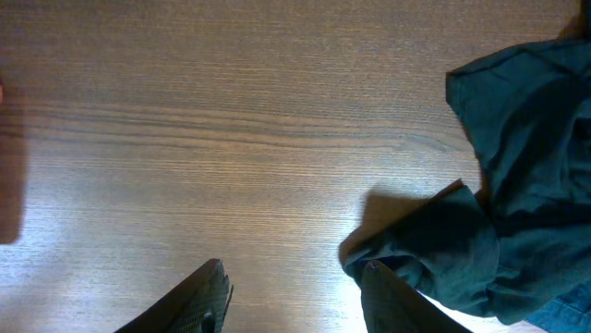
farther item, the point at 208,113 vs the point at 288,287 = The point at 288,287.
depth at the point at 295,65 = 27 centimeters.
sensor-to-point at 318,283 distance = 32 centimeters.
real distance the point at 288,287 to the point at 81,138 = 25 centimeters.
Euclidean the point at 104,249–the point at 295,65 = 27 centimeters.
depth to the point at 104,249 = 31 centimeters.
the point at 189,163 distance from the point at 208,113 = 5 centimeters.
